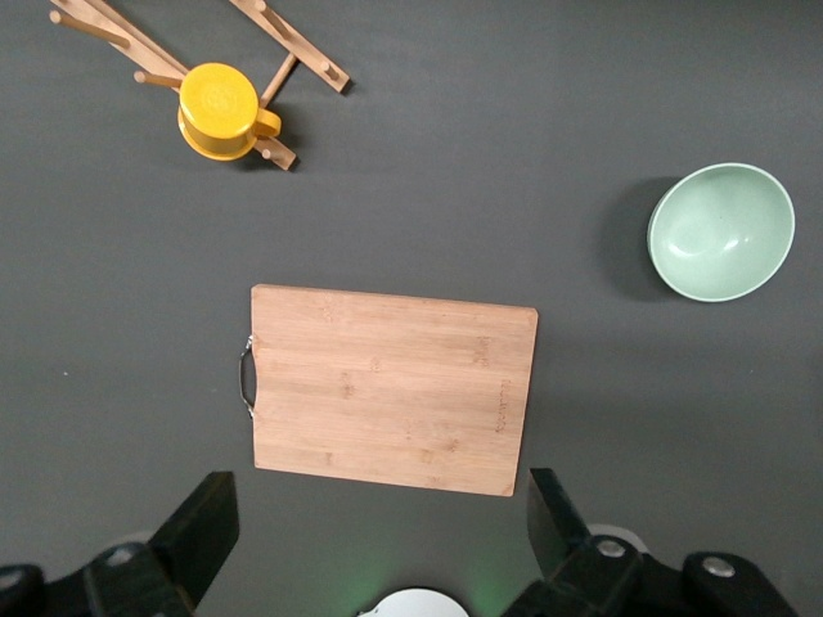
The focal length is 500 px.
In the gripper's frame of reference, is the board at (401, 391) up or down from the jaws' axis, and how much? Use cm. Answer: 6.7 down
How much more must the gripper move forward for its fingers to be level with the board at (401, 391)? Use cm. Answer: 42.2
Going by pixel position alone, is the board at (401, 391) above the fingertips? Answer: yes
